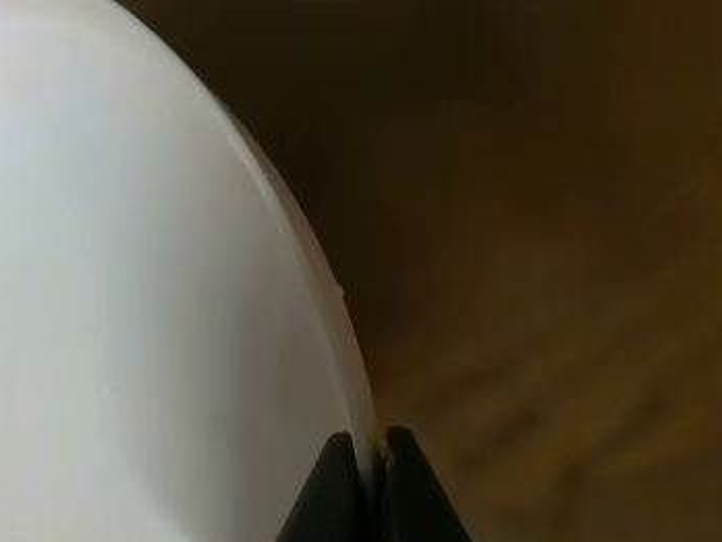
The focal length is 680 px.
Measure the straight-line distance from the spot at pixel <716, 341> to the spot at pixel <698, 92>. [centimetres] A rough figure will do. Number only.
9

The spot at pixel <540, 318> is how far from the camera? [centimetres] A rough figure will do. Number only.
24

distance the spot at pixel <513, 422> and the spot at pixel <575, 532>
[centimetres] A rough figure will do. Number only.
4

At what distance from the camera does the spot at pixel <716, 341> appear? [centimetres] A rough figure will do. Number only.
23

Camera distance of the spot at pixel <330, 206>? [centimetres] A rough figure will do. Number only.
25

I need to know if the spot at pixel <621, 287> is closer than 11 cm to the camera. (Y/N)
N

Estimate the distance that separates the spot at pixel <540, 318> and the spot at pixel <621, 287>. [centimetres] A rough figure will do. Number only.
3

How far away from the viewer does the spot at pixel <698, 92> sit? [centimetres] A rough figure will do. Number only.
25

